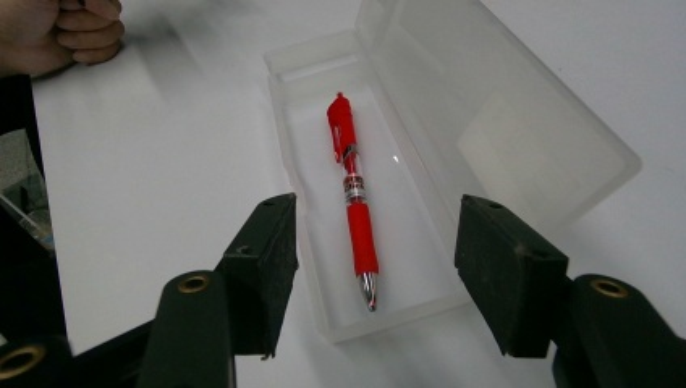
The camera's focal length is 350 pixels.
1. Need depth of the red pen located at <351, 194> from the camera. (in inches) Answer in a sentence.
Seen from the camera, the red pen located at <351, 194> lies at a depth of 7.4 in.
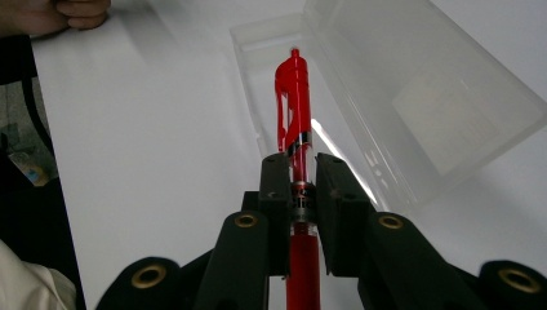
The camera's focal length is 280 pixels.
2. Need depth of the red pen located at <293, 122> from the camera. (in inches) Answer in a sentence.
Seen from the camera, the red pen located at <293, 122> lies at a depth of 4.0 in.
